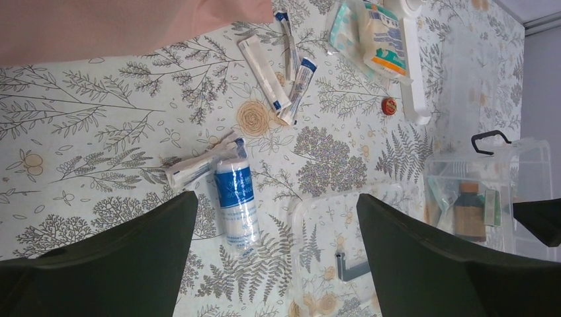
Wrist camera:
Input: Is the bandage roll located at (232,173) left or right of the gripper, and by how much?
Output: Left: 43 mm
Input: Along the tool's pointing axis, how far past the tip is the bandage roll located at (232,173)?
Output: 78 mm
